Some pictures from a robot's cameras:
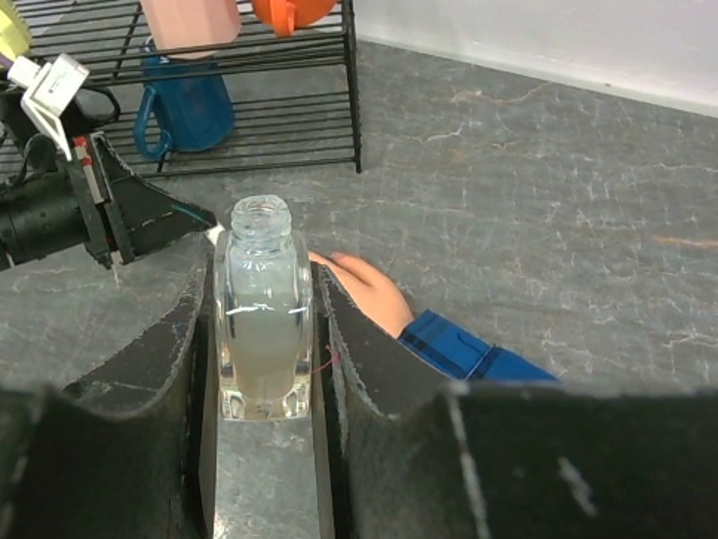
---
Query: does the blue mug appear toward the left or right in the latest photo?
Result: Left
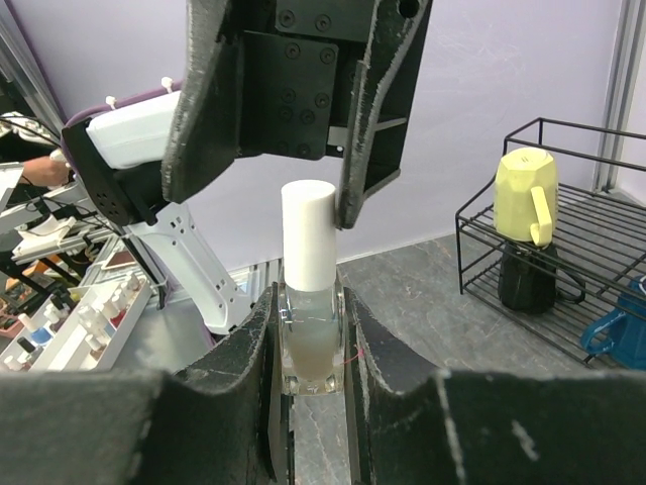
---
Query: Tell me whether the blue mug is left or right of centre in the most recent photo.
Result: Right
